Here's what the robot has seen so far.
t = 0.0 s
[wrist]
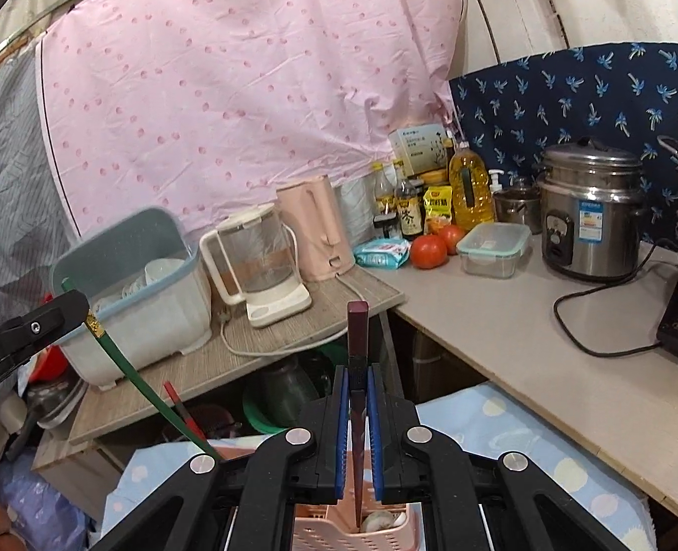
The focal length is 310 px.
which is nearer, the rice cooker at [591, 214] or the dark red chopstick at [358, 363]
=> The dark red chopstick
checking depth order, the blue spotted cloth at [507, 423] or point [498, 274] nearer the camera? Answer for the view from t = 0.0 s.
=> The blue spotted cloth at [507, 423]
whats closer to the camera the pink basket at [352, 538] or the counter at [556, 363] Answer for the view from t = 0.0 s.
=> The pink basket
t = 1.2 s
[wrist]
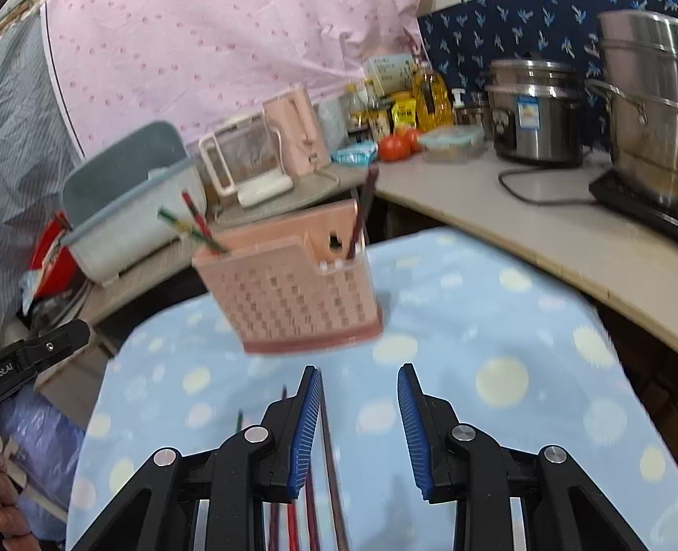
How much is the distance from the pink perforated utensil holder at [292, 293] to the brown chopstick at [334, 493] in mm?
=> 199 millimetres
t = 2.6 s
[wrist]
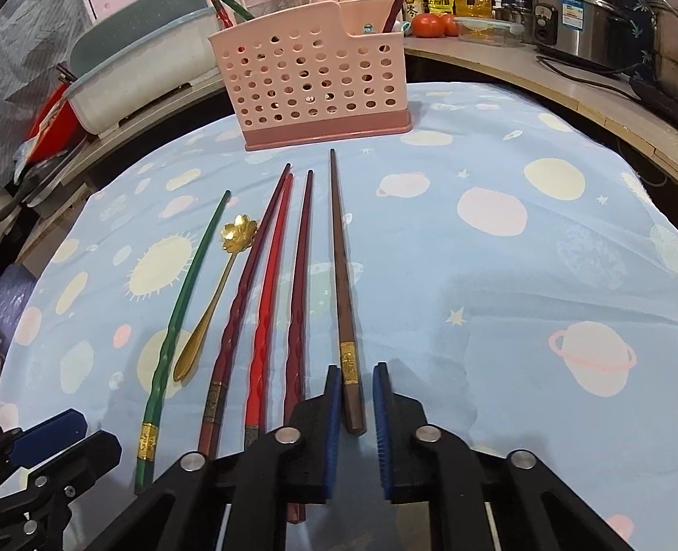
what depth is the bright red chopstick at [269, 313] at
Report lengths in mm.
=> 156 millimetres
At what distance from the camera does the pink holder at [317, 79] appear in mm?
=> 249 millimetres
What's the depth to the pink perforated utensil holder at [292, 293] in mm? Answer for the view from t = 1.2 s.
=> 320 millimetres
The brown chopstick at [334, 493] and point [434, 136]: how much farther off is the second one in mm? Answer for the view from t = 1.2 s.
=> 505 millimetres
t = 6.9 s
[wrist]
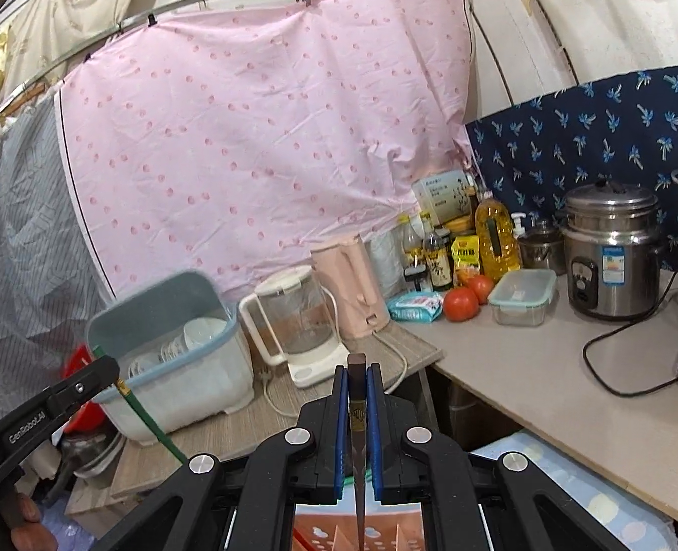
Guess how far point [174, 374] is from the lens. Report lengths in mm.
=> 530 millimetres
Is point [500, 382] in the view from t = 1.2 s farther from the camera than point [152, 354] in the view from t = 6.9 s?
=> No
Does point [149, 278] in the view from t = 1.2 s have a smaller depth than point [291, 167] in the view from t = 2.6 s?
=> No
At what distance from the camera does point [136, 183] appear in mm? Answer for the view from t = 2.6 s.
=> 361 millimetres
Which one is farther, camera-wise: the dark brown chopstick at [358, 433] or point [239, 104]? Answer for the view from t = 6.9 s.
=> Point [239, 104]
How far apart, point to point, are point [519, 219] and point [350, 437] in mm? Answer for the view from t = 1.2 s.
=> 400 millimetres
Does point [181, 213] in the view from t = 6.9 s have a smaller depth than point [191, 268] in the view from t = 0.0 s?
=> No
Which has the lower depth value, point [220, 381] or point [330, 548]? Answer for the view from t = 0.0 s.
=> Point [330, 548]
